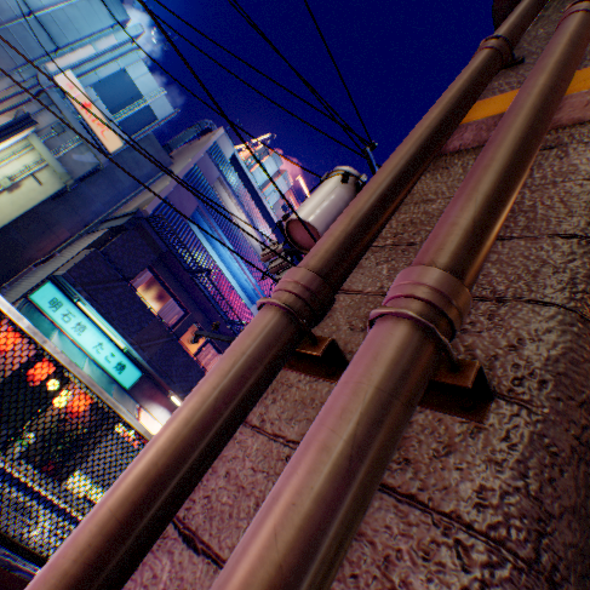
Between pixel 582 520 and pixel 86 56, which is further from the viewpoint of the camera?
pixel 86 56

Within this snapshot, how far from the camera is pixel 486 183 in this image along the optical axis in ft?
4.71

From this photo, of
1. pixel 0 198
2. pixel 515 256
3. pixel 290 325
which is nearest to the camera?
pixel 290 325

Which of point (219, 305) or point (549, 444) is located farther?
point (219, 305)

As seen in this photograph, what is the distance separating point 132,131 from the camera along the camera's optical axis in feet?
48.4

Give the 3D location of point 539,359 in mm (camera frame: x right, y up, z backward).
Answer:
(754, -196, -1236)

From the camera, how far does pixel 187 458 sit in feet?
3.82

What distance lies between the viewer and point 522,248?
1616mm

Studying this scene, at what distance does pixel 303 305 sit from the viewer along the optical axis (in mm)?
1489

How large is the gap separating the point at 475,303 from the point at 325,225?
507 cm

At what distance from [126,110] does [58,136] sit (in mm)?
2839

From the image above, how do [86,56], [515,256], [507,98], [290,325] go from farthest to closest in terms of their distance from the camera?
1. [86,56]
2. [507,98]
3. [515,256]
4. [290,325]

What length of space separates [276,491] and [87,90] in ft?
54.6

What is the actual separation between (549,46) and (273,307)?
2.22 m

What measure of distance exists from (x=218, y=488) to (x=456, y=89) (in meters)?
2.60

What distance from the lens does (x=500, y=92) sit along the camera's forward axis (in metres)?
2.70

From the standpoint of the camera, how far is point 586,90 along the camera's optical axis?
7.03 feet

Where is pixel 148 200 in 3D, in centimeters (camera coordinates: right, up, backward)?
(-519, 334, -1335)

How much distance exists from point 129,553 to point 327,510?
613 mm

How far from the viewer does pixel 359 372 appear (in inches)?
39.9

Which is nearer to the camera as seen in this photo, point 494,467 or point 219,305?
point 494,467

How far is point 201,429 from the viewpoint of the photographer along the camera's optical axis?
121 cm

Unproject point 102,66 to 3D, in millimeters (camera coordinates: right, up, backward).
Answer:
(-7056, 8375, -13616)
